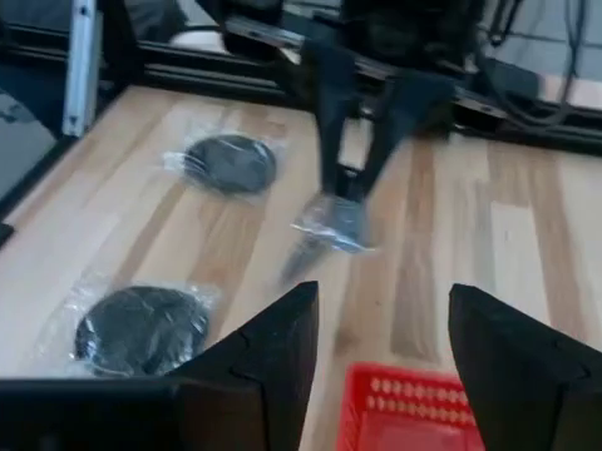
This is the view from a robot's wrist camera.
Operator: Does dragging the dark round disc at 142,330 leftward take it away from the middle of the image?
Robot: yes
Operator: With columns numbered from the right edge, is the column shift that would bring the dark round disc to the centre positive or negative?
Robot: negative
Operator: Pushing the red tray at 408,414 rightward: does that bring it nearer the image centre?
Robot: no
